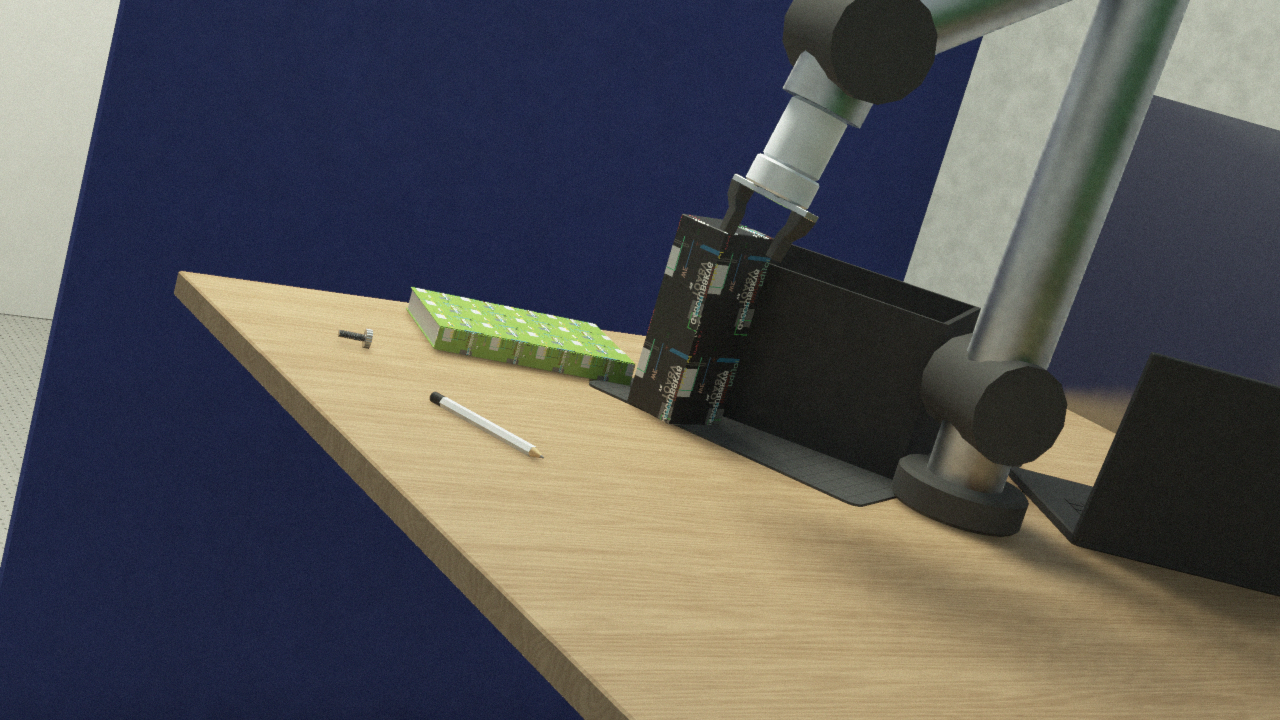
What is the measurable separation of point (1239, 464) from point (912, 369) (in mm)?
333

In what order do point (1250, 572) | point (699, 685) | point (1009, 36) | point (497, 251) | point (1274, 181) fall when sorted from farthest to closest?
1. point (1009, 36)
2. point (497, 251)
3. point (1274, 181)
4. point (1250, 572)
5. point (699, 685)

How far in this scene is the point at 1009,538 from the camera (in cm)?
168.2

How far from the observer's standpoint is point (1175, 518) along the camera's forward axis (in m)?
1.717

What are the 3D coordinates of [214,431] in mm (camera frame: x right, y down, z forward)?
(-554, 93, 2236)

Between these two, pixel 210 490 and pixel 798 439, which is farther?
pixel 210 490

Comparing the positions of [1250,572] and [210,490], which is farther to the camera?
[210,490]

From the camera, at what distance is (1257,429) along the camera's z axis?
1684 mm

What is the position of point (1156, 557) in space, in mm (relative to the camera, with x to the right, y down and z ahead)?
(521, 199, 1733)

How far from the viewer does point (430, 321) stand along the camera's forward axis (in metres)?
1.788

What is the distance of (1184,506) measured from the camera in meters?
1.713

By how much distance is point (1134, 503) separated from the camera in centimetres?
170.9

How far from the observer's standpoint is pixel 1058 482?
1922mm

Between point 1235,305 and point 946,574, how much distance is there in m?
0.914

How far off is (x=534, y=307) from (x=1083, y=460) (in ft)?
2.571

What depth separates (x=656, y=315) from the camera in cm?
174.0

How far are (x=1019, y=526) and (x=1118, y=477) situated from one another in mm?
112

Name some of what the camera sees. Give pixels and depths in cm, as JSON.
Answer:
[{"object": "box", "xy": [700, 322], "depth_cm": 170.1}, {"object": "bolt", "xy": [358, 336], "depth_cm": 168.1}]
